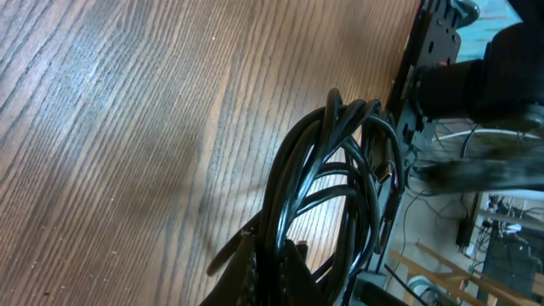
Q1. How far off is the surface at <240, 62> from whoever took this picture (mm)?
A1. 258 millimeters.

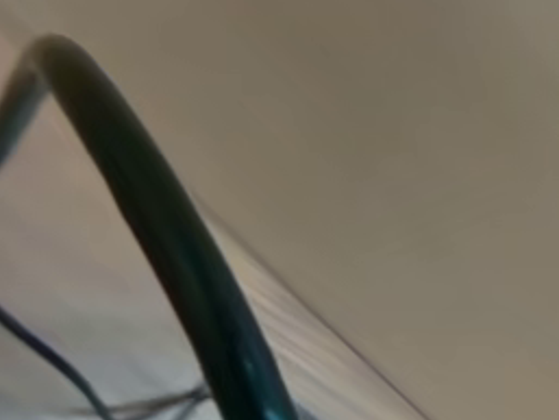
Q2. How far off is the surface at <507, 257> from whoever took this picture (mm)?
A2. 368 millimeters.

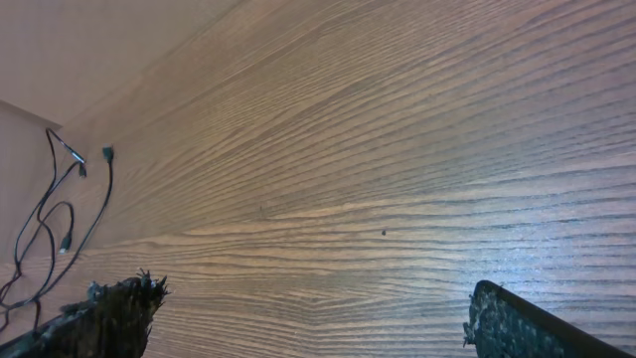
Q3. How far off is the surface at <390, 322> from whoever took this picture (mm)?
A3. 213 millimeters.

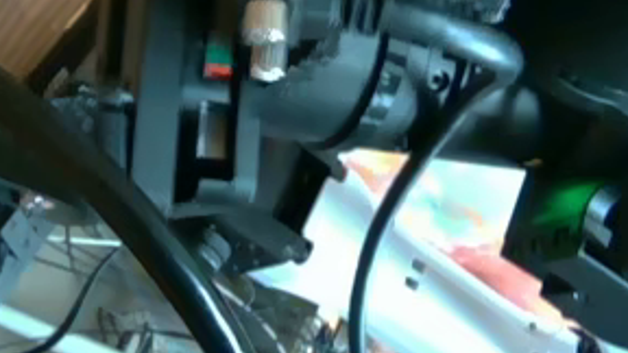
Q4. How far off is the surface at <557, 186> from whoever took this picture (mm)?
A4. 210 millimeters.

